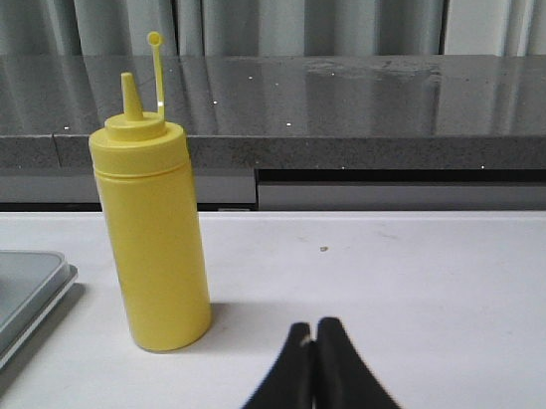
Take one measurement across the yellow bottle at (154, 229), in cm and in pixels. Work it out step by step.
Actual span ≈ 19.5 cm
Opposite edges: (124, 74), (177, 347)
Span in the image = √((177 - 124)² + (347 - 74)²) = 278 px
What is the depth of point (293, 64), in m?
0.953
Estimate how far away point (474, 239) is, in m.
0.509
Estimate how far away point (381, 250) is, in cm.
49.4
